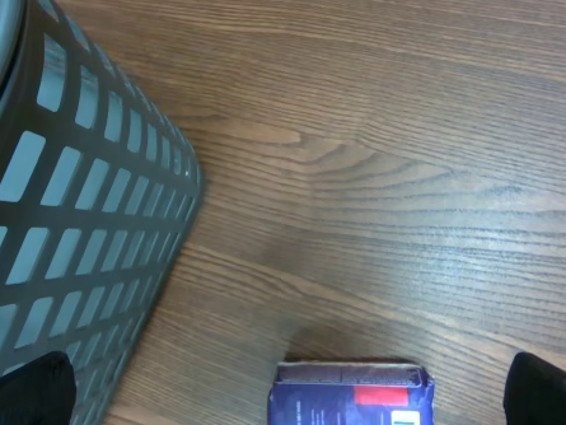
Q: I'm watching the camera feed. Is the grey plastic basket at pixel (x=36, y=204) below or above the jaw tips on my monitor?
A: Above.
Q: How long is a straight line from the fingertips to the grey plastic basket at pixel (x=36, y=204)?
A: ~13.0 centimeters.
